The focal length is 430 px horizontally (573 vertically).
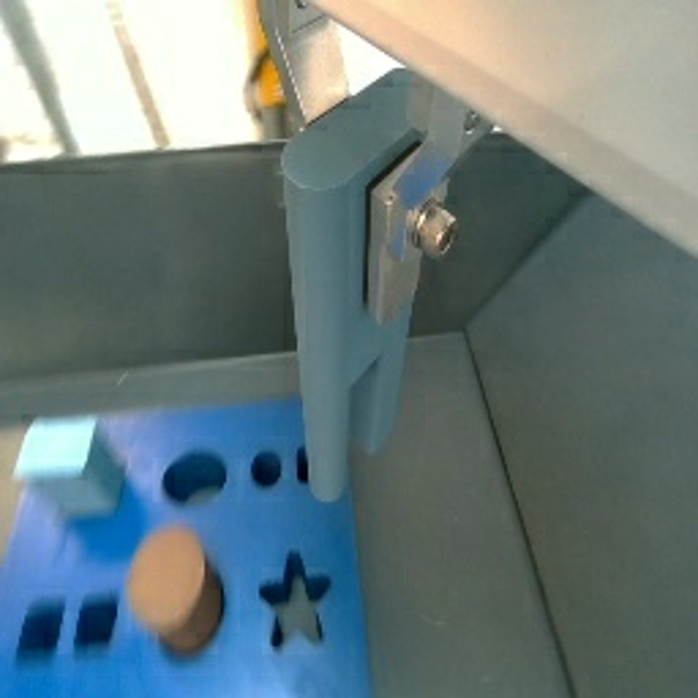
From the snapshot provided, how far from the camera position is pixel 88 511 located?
11.09 inches

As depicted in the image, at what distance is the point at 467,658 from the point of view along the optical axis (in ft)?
0.987

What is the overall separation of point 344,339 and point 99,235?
0.278m

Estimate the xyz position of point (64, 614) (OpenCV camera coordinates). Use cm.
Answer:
(-17.3, 12.5, 26.3)

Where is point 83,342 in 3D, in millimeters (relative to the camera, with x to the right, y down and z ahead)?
(-231, -5, 378)

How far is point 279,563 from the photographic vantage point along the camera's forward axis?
0.278 meters

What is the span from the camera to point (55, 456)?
0.252 m

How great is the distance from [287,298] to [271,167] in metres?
0.092

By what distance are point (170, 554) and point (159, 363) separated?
7.97 inches

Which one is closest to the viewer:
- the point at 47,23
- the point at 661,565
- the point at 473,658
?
the point at 661,565

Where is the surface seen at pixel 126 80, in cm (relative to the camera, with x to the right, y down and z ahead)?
(-17.7, -16.7, 34.8)

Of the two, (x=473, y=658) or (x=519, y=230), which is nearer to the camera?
(x=473, y=658)

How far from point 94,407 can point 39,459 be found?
13.7cm

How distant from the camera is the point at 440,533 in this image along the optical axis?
34.1 centimetres

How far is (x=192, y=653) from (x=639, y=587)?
0.936ft

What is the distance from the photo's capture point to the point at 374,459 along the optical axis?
1.209 feet

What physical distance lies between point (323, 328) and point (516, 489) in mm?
276

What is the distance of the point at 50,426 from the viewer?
0.261 meters

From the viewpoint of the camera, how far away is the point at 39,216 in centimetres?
32.1

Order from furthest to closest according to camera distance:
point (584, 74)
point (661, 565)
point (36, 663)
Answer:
point (661, 565) → point (36, 663) → point (584, 74)

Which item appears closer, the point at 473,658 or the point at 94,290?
the point at 473,658

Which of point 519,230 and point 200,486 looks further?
point 519,230

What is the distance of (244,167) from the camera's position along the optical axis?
329 mm
